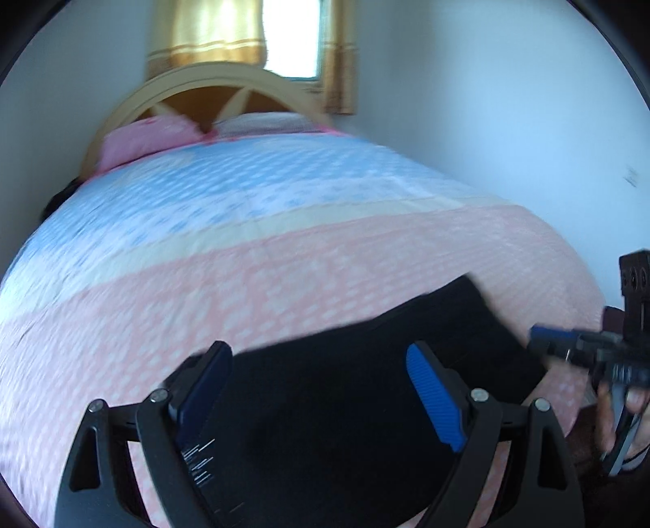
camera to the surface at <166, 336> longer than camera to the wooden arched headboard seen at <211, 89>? no
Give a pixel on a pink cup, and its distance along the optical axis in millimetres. pink cup not visible
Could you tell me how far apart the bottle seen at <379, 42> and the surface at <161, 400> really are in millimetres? no bottle in this image
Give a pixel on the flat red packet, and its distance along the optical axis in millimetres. flat red packet not visible
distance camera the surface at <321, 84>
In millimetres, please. approx. 1484mm
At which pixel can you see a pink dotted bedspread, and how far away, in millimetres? <202, 293>, 278mm
